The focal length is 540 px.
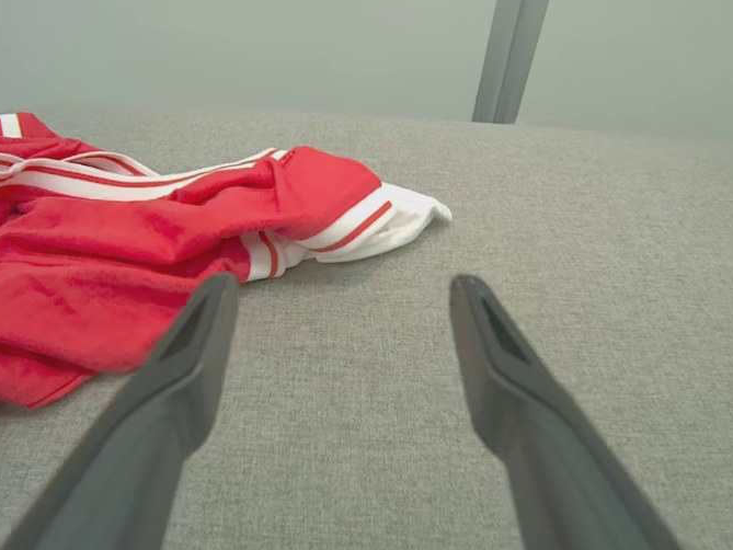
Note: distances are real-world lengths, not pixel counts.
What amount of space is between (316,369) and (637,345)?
14.4 centimetres

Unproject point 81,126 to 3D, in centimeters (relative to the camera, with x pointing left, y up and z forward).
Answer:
(20.1, 10.5, 36.2)

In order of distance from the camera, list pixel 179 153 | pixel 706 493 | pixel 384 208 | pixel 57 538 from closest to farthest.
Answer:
1. pixel 57 538
2. pixel 706 493
3. pixel 384 208
4. pixel 179 153

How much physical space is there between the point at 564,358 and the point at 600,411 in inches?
1.06

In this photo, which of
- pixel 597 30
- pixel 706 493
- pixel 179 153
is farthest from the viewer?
pixel 597 30

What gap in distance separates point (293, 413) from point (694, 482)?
0.149 m

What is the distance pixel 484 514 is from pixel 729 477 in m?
0.095

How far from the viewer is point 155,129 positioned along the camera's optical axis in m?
0.367

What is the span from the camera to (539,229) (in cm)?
31.0

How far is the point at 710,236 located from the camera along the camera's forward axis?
12.63 inches

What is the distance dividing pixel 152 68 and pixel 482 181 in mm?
523

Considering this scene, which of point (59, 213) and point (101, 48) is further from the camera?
point (101, 48)

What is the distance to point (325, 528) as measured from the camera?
178mm

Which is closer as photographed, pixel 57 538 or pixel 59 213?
pixel 57 538

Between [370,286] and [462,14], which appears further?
[462,14]

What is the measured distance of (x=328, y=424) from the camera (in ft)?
0.670

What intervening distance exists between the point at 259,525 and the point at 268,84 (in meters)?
0.634

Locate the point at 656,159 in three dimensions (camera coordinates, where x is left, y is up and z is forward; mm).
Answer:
(-210, 84, 400)

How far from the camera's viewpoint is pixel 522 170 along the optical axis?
14.31 inches

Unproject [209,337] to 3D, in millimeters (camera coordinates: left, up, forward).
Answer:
(26, -11, 90)

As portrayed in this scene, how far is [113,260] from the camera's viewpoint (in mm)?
232

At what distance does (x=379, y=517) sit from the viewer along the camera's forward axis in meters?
0.182

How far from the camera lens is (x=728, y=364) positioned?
24.5 cm
